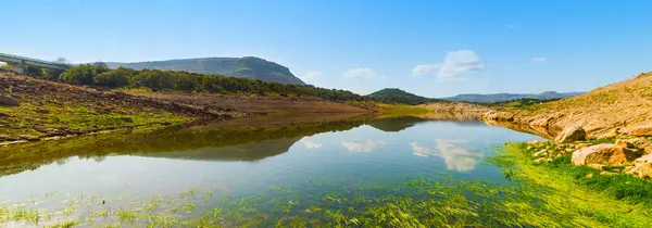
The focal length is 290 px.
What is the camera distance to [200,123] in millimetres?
62906

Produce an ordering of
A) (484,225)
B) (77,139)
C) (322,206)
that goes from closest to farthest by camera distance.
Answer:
(484,225) < (322,206) < (77,139)

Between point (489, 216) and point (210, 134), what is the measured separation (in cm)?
4144

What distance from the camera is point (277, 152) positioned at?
105 feet

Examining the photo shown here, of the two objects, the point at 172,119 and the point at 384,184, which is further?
the point at 172,119

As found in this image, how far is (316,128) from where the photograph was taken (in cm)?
6069

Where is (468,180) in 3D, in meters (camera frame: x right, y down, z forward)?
(9.82, 4.59, 20.16)

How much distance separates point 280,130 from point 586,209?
45.3 metres

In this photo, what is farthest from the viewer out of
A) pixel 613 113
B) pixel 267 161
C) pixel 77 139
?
pixel 613 113

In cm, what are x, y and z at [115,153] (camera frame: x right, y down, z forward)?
(-2108, 398, 2939)

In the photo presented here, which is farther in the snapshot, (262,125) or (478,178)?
(262,125)

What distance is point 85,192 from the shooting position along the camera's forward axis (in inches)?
664

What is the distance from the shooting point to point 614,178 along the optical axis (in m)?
16.5

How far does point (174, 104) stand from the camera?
3125 inches

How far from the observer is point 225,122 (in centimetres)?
6812

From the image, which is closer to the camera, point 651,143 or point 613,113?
point 651,143

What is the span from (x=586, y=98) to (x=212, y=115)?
317 ft

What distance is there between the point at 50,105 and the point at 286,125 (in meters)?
41.7

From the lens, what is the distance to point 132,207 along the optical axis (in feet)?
47.4

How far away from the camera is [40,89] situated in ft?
198

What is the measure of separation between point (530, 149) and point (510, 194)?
55.4 ft

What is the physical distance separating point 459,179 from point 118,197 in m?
21.2

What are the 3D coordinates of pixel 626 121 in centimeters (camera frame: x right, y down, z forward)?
(3895, 92, 3800)
